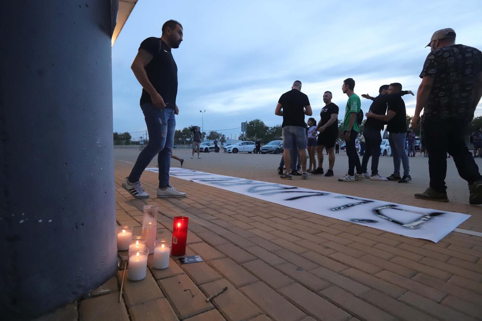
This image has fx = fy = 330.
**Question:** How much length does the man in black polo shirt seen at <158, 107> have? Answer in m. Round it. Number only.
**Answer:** 1.8

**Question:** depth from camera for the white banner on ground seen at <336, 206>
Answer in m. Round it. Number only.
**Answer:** 3.4

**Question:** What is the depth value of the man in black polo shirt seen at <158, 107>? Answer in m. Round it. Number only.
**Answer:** 3.2

